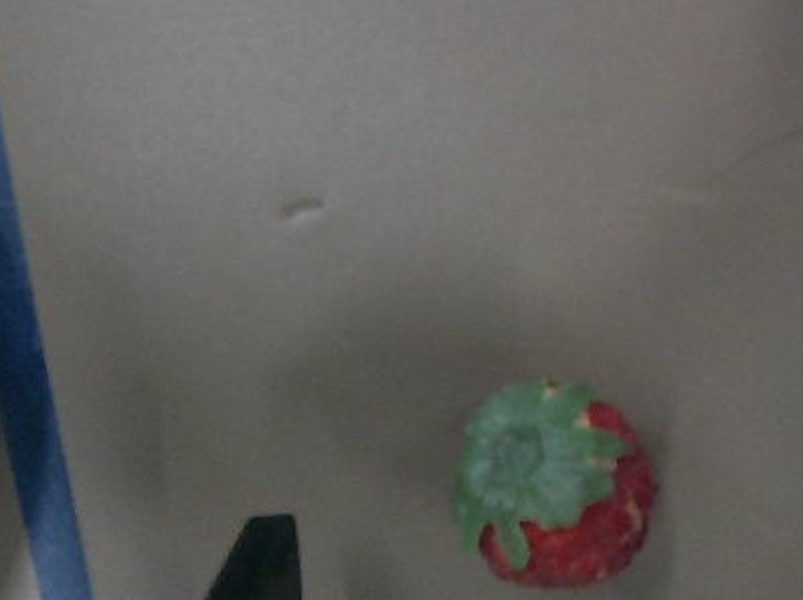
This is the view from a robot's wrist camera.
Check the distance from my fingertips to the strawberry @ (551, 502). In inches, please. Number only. 0.8
